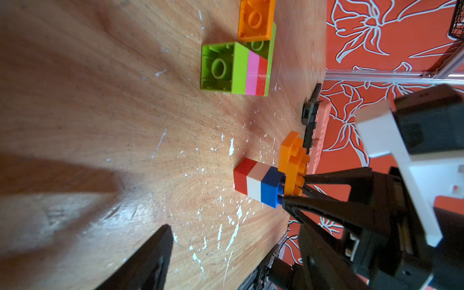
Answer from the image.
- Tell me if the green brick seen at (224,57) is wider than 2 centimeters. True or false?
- True
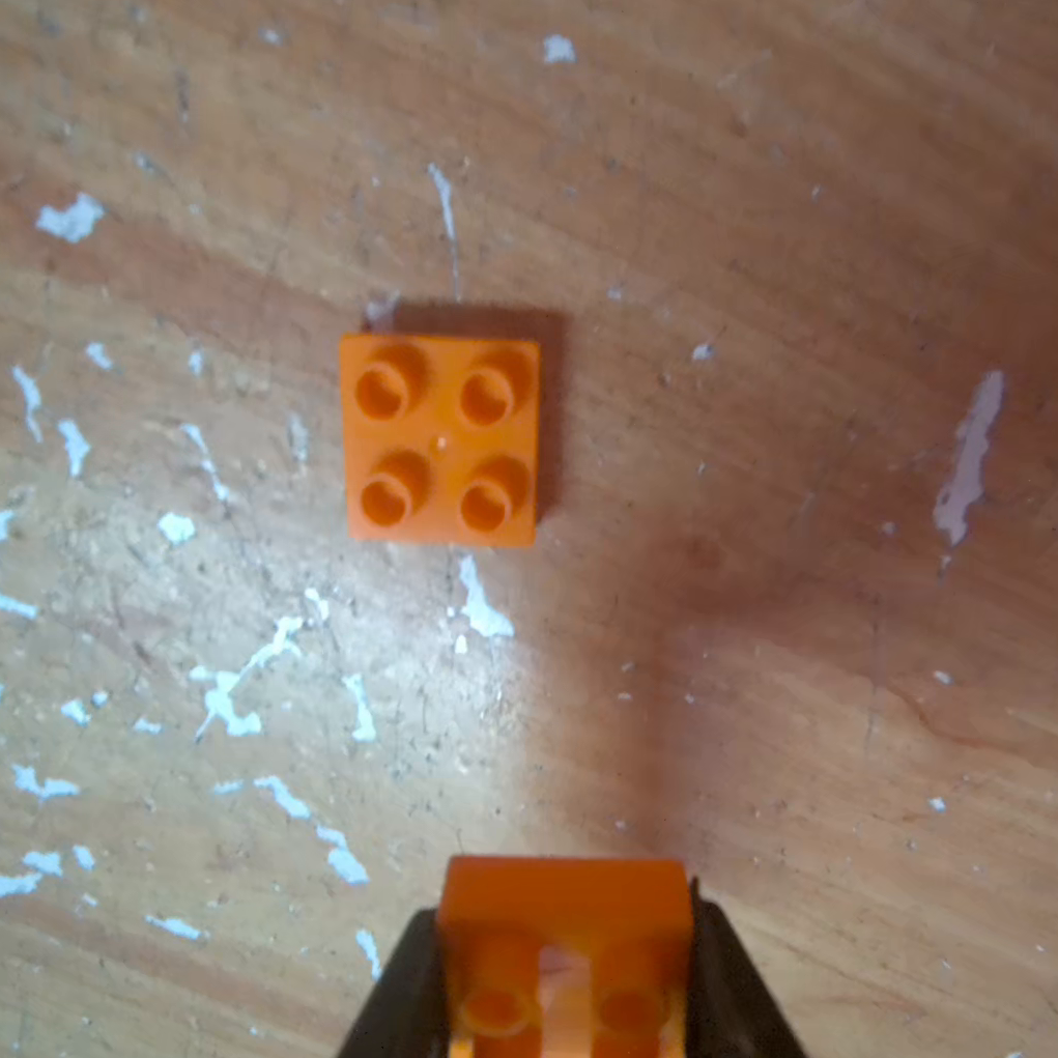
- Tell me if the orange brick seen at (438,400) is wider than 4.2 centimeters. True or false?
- False
